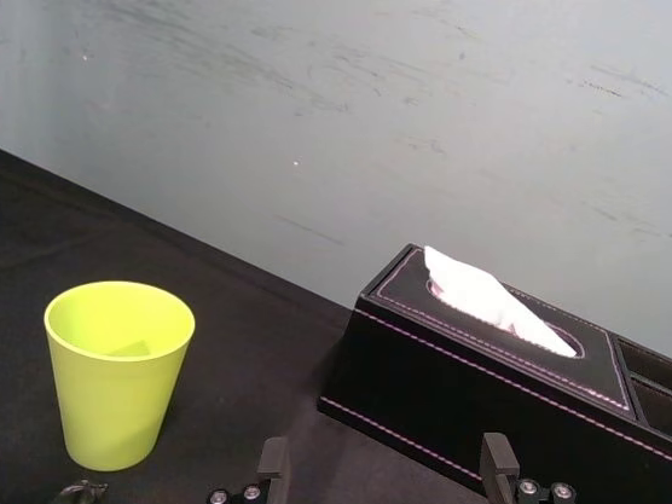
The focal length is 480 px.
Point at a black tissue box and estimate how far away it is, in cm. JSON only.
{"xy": [620, 422], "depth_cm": 25.7}
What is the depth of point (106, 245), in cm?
42.7
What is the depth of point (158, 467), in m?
0.25
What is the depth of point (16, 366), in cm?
28.2
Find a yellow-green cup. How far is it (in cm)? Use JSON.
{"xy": [117, 335], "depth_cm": 25.2}
